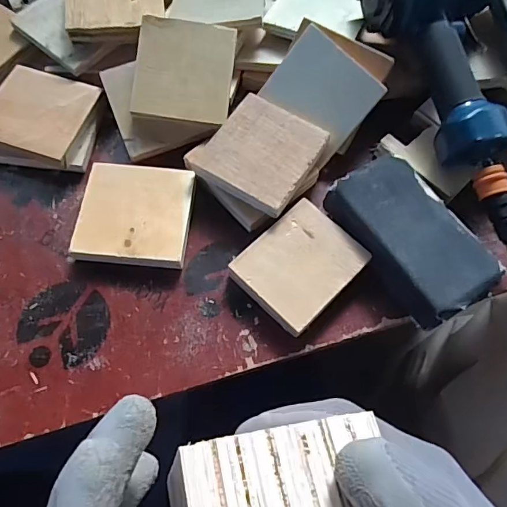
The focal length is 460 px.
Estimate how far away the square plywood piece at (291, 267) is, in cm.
37.5
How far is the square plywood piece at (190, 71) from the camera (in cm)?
40.9
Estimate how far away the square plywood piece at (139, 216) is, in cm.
39.3
